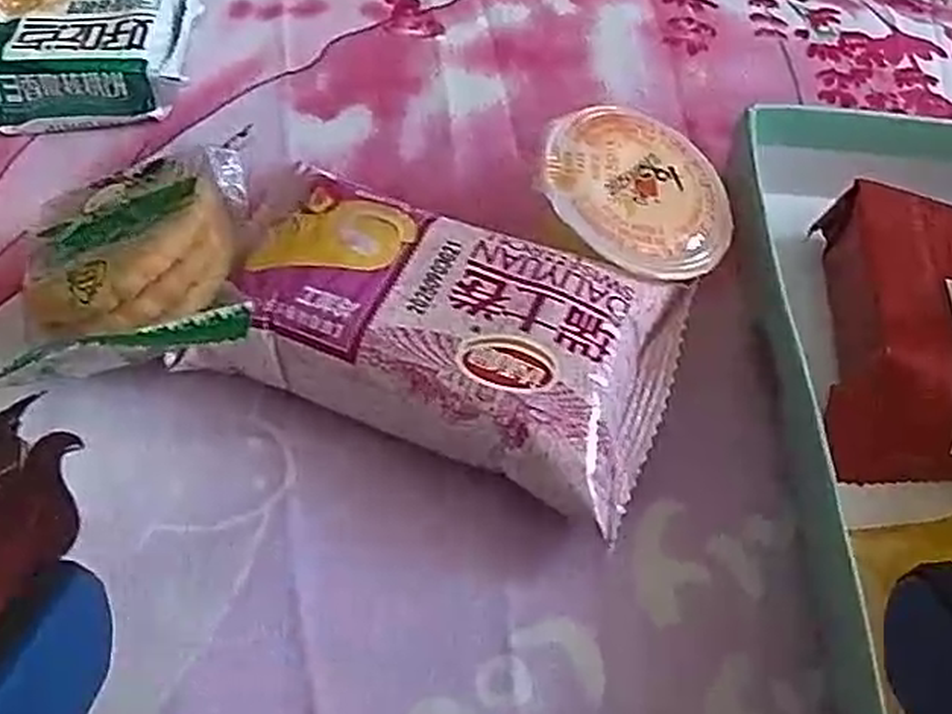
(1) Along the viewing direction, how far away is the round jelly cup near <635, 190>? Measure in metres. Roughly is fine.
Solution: 0.21 metres
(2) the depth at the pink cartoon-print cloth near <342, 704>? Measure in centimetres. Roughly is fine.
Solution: 16 centimetres
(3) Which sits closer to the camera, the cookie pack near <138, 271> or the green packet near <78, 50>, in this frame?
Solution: the cookie pack
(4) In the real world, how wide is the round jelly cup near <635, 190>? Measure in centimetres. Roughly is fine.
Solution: 5 centimetres
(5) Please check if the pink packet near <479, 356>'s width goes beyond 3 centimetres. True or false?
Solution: true
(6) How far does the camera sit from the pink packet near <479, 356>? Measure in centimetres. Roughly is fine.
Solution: 18 centimetres
